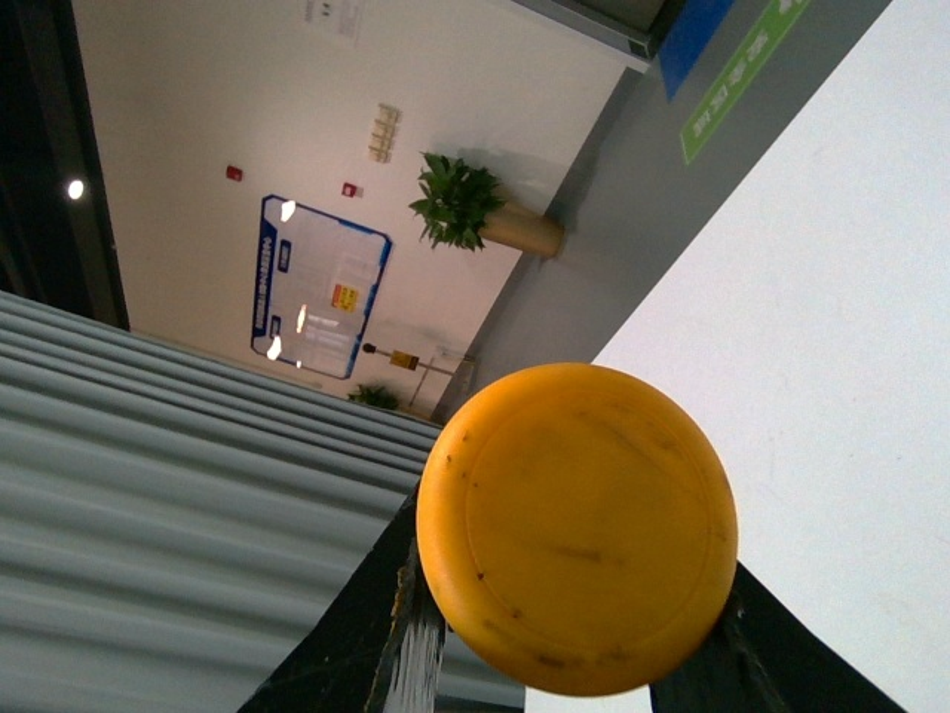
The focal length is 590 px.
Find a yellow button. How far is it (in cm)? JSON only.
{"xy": [578, 523], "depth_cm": 6.9}
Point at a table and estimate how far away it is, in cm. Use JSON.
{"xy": [831, 268], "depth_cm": 40.4}
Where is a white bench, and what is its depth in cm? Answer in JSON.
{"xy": [831, 297], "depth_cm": 39.6}
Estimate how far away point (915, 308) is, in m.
0.331
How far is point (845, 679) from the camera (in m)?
0.060
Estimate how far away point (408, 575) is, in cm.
7.2
